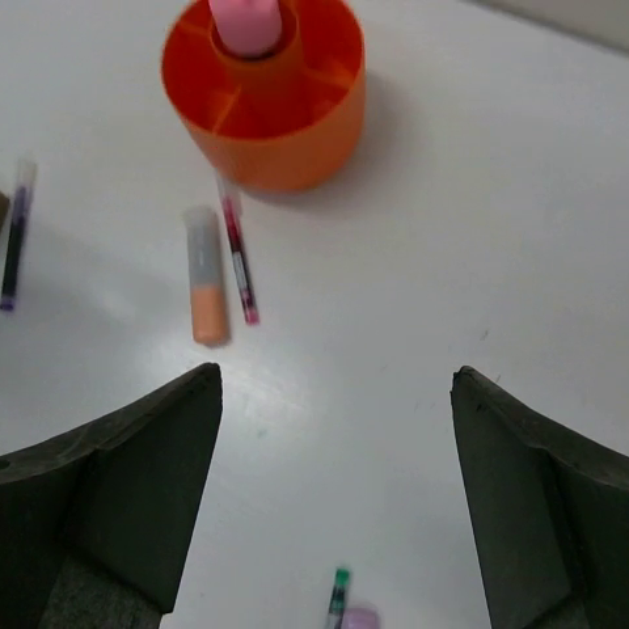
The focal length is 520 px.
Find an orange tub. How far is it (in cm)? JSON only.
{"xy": [274, 121], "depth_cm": 39.6}
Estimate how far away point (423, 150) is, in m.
0.450
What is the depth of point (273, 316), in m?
0.416
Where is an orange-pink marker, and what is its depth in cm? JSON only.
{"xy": [210, 326], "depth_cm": 40.0}
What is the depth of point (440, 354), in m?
0.403
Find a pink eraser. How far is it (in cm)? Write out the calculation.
Pixel: (248, 25)
Opposite edges: (216, 28), (281, 28)
Apparent size = 281 - 216 = 65 px
Physical size: about 4.0 cm
Depth = focal length * physical size / apparent size = 520 * 4.0 / 65 = 32.0 cm
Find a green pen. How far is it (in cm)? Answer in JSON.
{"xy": [341, 577], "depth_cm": 36.2}
